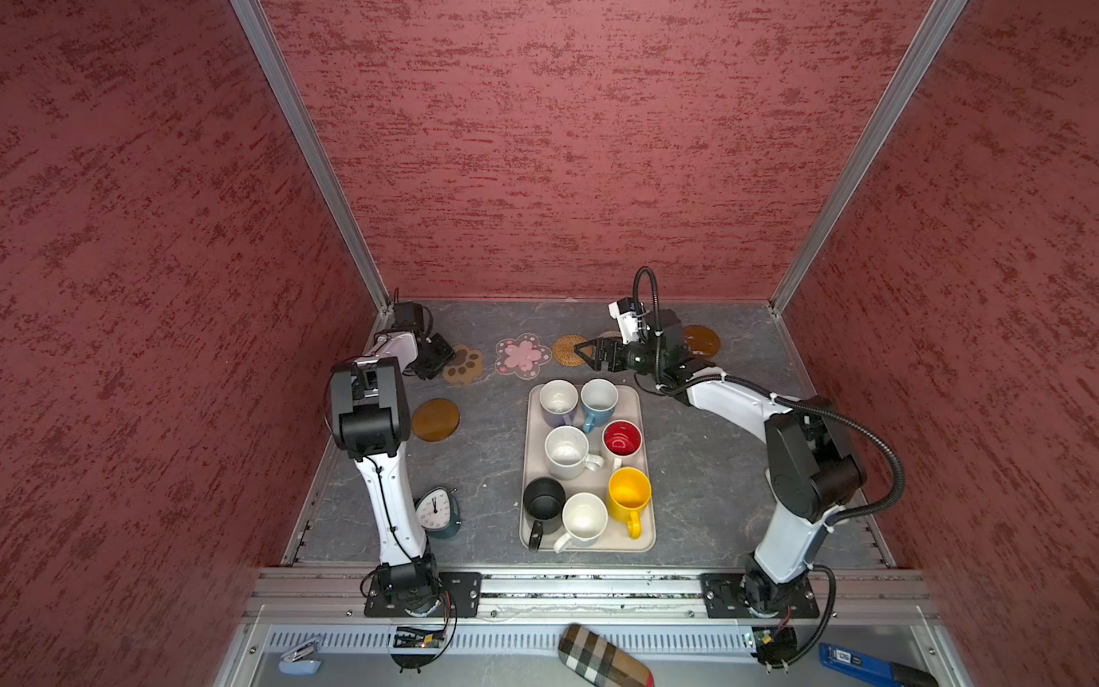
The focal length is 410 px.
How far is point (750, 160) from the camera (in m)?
0.928
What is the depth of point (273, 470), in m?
0.811
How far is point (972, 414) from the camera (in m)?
0.683
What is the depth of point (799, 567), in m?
0.633
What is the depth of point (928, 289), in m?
0.764
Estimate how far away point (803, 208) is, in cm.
102.7
